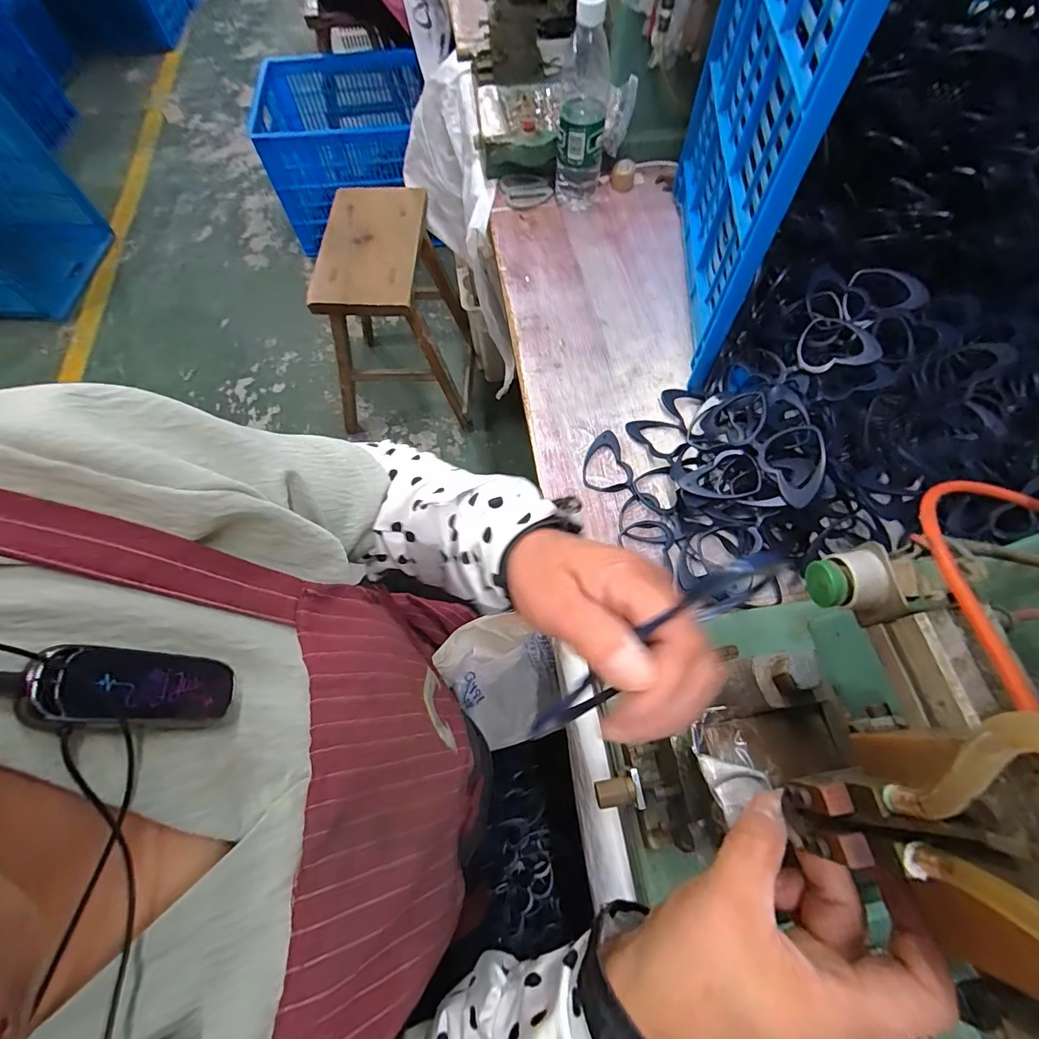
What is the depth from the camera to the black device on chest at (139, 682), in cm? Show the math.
Edge pixels: (21, 687), (235, 687)
Actual span parallel to the image plane ≈ 7.8 cm
Apparent span = 235 - 21 = 214 px
Focal length ≈ 460 px
Depth = focal length * actual span / apparent span = 460 * 7.8 / 214 = 16.8 cm
